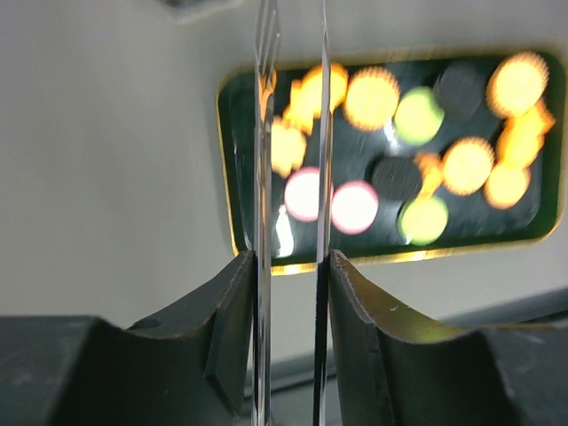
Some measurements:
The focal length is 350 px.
To drag the orange cookie at (374, 92) across to the tray at (477, 226), does it go up or down in the image?
down

So if the arm pushes the gripper 320 mm forward, do the fingertips end up past the tray at (477, 226) or not? Return a boolean.
true

Compared to the orange cookie at (374, 92), is the tray at (477, 226) more to the left or to the right in this photo?
right

